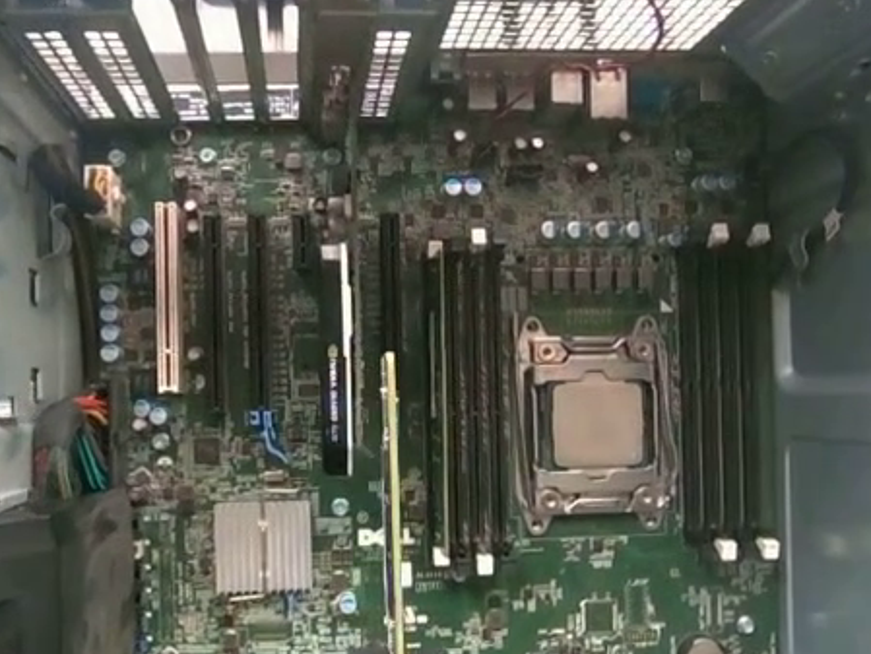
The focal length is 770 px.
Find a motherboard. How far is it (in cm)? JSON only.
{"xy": [557, 274], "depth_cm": 36.1}
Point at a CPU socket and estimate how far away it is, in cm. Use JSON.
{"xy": [592, 394], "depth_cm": 36.0}
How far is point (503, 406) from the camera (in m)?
0.36
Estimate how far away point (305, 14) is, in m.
0.26
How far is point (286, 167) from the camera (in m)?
0.36
